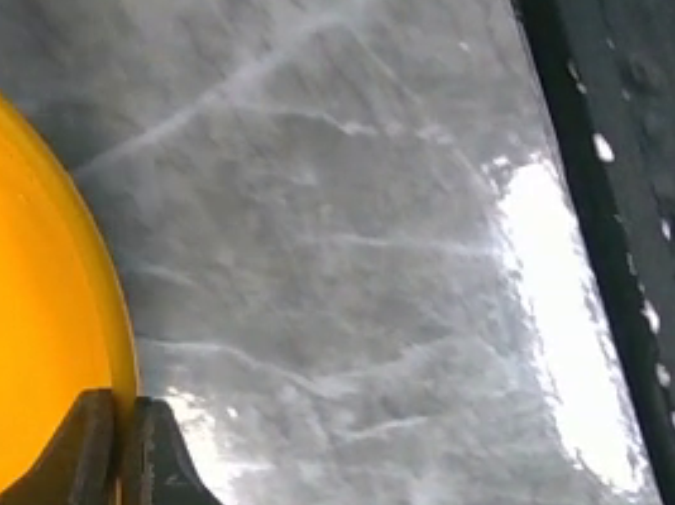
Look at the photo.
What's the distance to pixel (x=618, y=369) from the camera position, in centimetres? Approximately 23 cm
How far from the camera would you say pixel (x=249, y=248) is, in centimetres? Approximately 22 cm
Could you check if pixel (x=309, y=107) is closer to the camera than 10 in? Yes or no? Yes
